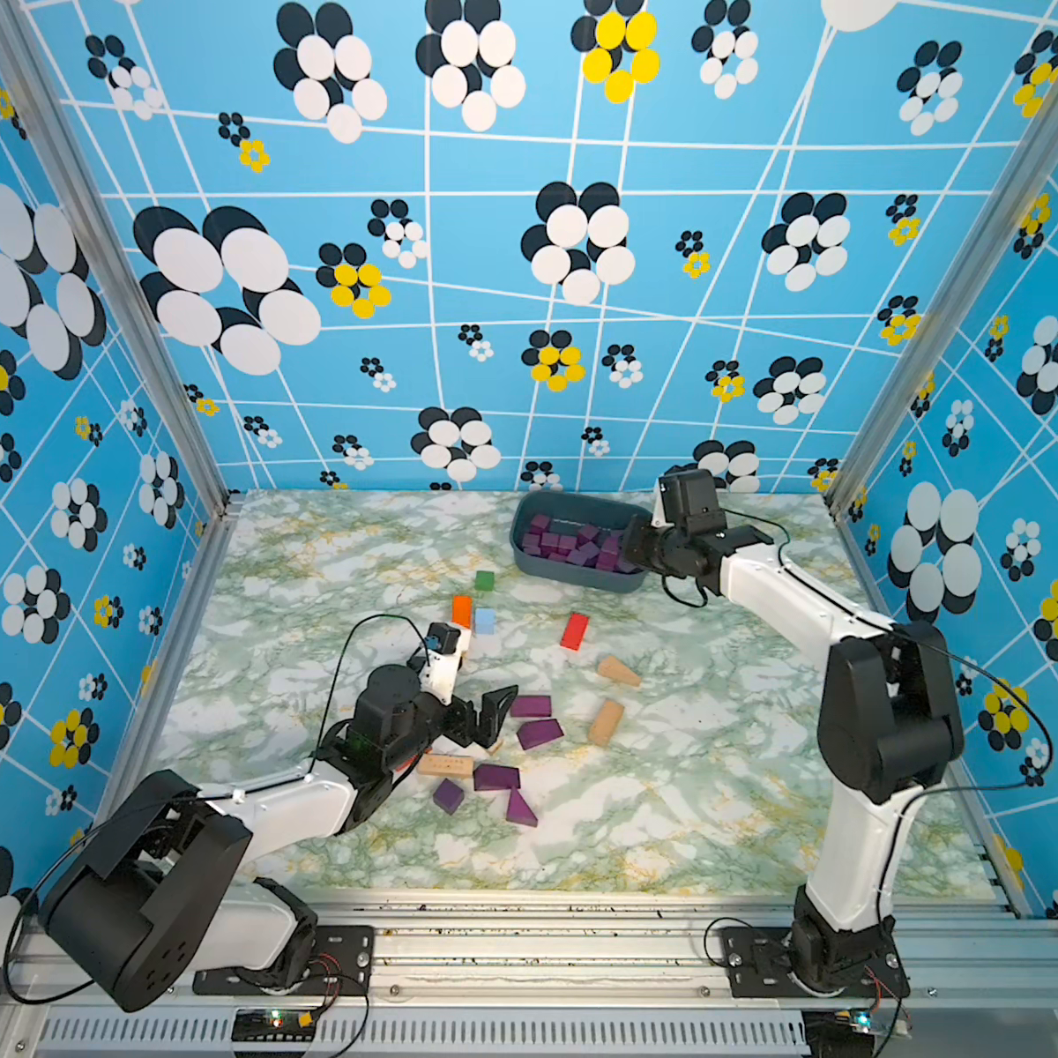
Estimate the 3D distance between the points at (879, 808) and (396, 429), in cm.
90.0
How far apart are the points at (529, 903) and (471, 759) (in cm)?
19.3
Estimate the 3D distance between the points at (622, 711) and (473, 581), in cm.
33.4
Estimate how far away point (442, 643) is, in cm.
74.9
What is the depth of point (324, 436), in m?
1.171
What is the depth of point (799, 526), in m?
1.186
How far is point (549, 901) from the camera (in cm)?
81.4
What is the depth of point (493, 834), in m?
0.850
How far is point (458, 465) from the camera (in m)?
1.223
